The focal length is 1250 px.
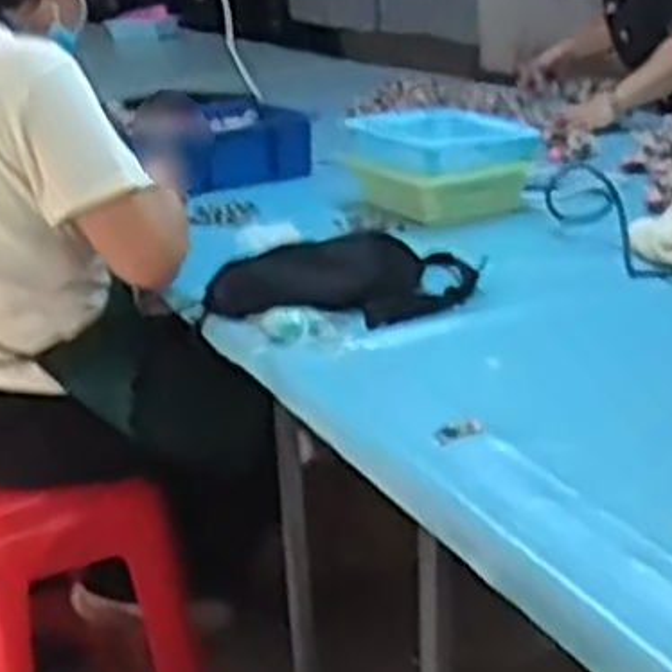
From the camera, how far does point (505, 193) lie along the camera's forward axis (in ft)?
5.79

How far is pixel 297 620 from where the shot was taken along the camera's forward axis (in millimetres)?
1748

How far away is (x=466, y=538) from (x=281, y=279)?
601 mm

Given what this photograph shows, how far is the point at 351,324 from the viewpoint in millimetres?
1420

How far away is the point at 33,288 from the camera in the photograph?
157.0 centimetres

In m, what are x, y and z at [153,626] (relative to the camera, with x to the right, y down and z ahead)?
(-0.257, 0.409, 1.736)

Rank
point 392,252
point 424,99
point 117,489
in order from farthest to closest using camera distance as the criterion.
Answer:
point 424,99, point 117,489, point 392,252

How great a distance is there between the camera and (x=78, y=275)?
159.1cm

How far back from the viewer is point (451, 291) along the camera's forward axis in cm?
148.6

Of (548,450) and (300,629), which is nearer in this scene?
(548,450)

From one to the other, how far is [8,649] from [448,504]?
86.2 cm

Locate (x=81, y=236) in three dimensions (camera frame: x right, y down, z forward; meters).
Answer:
(-0.316, -0.123, 1.544)

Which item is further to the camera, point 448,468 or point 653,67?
point 653,67

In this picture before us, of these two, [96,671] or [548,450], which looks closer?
[548,450]

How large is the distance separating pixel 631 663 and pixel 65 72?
1047 mm

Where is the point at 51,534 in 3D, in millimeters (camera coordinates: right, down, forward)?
(-381, 265, 1646)

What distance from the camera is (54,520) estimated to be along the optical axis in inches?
65.03

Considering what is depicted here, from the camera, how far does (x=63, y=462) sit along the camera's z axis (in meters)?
1.65

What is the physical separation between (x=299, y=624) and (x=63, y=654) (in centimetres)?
57.7

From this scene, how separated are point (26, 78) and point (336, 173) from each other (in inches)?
34.32

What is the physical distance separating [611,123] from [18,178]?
4.343 feet

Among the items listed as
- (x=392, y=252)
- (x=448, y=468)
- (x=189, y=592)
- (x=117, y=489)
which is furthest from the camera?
(x=189, y=592)

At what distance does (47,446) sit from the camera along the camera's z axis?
5.370ft
